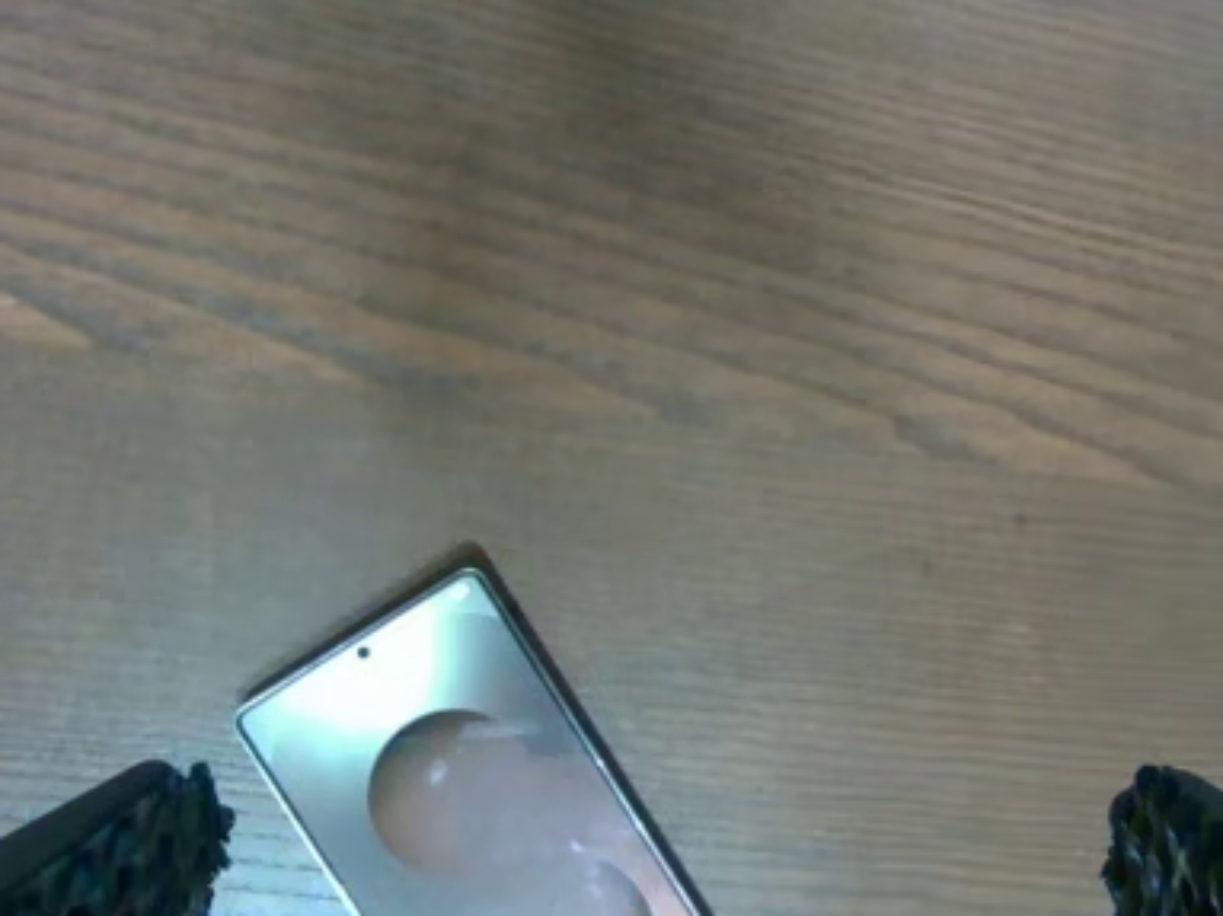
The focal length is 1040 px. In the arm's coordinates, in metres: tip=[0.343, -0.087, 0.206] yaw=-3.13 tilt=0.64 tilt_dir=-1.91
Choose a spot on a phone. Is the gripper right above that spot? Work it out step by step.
Phone: at (423, 745)
Where the gripper would land: (483, 678)
Gap right in the image ≈ -0.016 m
Gap up in the image ≈ -0.019 m
Image right, in the arm's axes = (cos(yaw), sin(yaw)) = (cos(-3.13), sin(-3.13)) = (-1.000, -0.012)
Image up, in the arm's axes = (-sin(yaw), cos(yaw)) = (0.012, -1.000)
Move = gap right × image right + gap up × image up = -0.016 × (-1.000, -0.012) + (-0.019) × (0.012, -1.000) = (0.016, 0.019) m
Goal = tip + move = (0.343, -0.087) + (0.016, 0.019) = (0.359, -0.068) m
Length of the move = √(0.016² + 0.019²) = 0.025 m
Lined up (within 0.02 m)? 0.025 ≥ 0.02, so no
